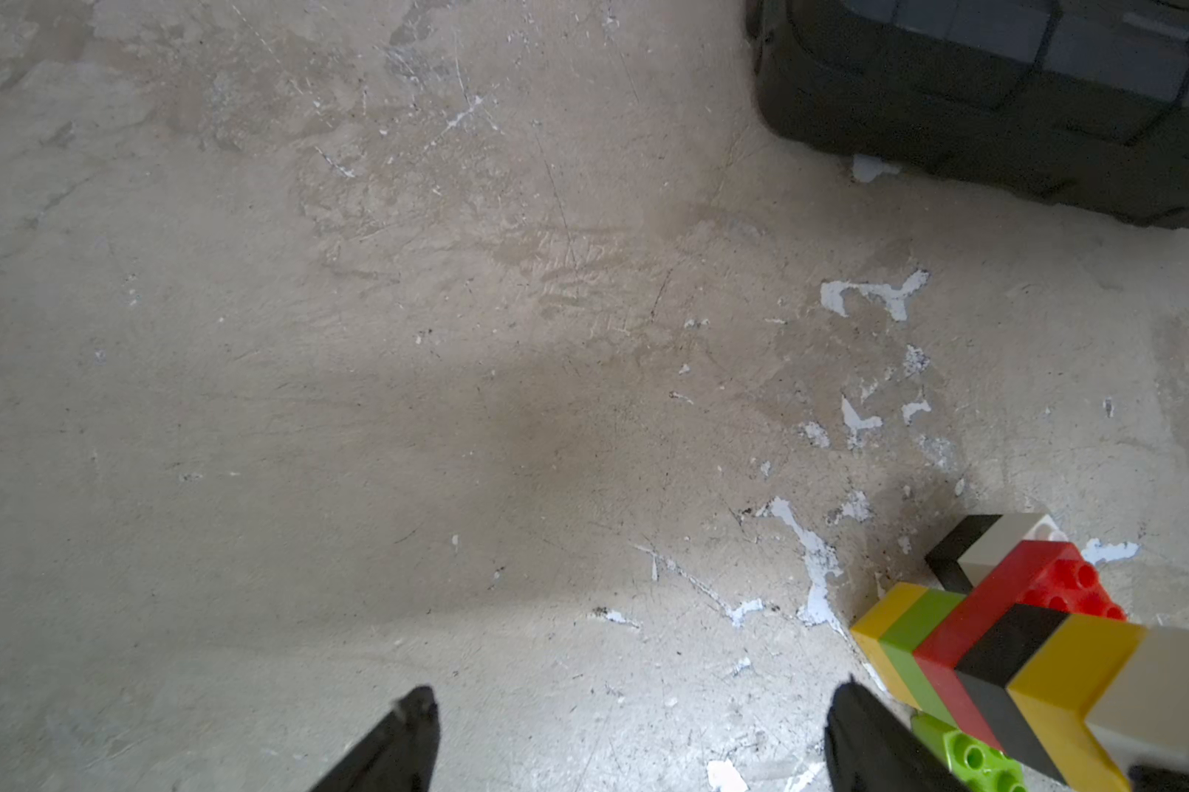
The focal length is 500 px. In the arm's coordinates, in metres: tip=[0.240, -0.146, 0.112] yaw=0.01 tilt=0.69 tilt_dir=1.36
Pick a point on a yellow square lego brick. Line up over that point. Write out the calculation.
Yellow square lego brick: at (1060, 684)
Going straight down, the gripper lands at: (598, 626)
Offset right in the image ≈ 0.110 m
Offset up in the image ≈ -0.003 m
Image right, in the arm's axes = (cos(yaw), sin(yaw)) = (cos(0.01), sin(0.01)) = (1.000, 0.010)
Image up, in the arm's axes = (-sin(yaw), cos(yaw)) = (-0.010, 1.000)
Move = offset right · image right + offset up · image up = 0.110 · (1.000, 0.010) + (-0.003) · (-0.010, 1.000) = (0.110, -0.002) m
Target = tip + move = (0.240, -0.146) + (0.110, -0.002) = (0.350, -0.148) m
Length of the move = √(0.110² + (-0.002)²) = 0.110 m
Lined up before moving (within 0.02 m)? 0.110 ≥ 0.02, so no
